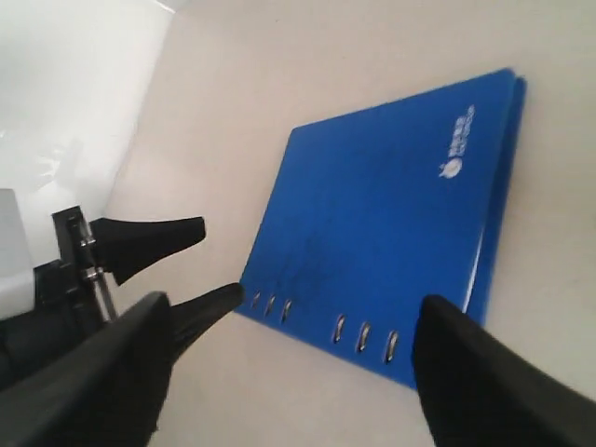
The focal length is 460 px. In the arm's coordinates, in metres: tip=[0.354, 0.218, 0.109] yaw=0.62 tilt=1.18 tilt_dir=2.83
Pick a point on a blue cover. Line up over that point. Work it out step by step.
Blue cover: pixel (384, 214)
Where the gripper would land: (542, 369)
Gap right in the image ≈ -0.062 m
Gap up in the image ≈ 0.089 m
Image right, in the arm's axes = (cos(yaw), sin(yaw)) = (cos(0.62), sin(0.62)) = (0.814, 0.581)
Image up, in the arm's axes = (-sin(yaw), cos(yaw)) = (-0.581, 0.814)
Move = gap right × image right + gap up × image up = -0.062 × (0.814, 0.581) + 0.089 × (-0.581, 0.814) = (-0.102, 0.036) m
New position = tip + move = (0.354, 0.218) + (-0.102, 0.036) = (0.252, 0.254) m
Distance to move = √((-0.102)² + 0.036²) = 0.108 m
Already lined up (within 0.02 m)? 0.108 ≥ 0.02, so no
